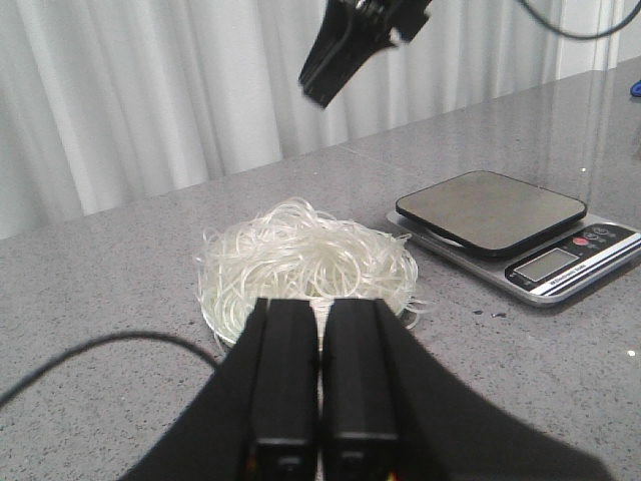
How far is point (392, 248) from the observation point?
0.406m

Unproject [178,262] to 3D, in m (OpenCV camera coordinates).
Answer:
(-0.157, 0.048, 0.543)

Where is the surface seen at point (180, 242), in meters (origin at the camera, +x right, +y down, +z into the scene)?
(-0.168, 0.028, 0.589)

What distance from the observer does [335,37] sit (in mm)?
353

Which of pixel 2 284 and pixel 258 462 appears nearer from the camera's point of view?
pixel 258 462

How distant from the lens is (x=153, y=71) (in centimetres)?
68.3

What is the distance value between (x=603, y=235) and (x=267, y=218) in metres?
0.296

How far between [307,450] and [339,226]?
1.167 feet

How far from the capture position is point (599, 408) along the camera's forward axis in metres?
0.302

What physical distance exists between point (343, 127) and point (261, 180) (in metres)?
0.204

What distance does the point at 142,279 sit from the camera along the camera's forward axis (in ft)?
1.702

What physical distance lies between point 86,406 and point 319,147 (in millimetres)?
594

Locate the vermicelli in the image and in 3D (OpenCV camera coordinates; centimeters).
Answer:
(305, 262), at (-1.2, 3.3, 37.1)

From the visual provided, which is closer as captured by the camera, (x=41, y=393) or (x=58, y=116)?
(x=41, y=393)

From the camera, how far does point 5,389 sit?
389 millimetres

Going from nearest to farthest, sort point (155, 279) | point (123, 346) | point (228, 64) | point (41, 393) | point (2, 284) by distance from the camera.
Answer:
point (41, 393)
point (123, 346)
point (155, 279)
point (2, 284)
point (228, 64)

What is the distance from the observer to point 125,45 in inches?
26.48

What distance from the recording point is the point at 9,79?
63.4cm
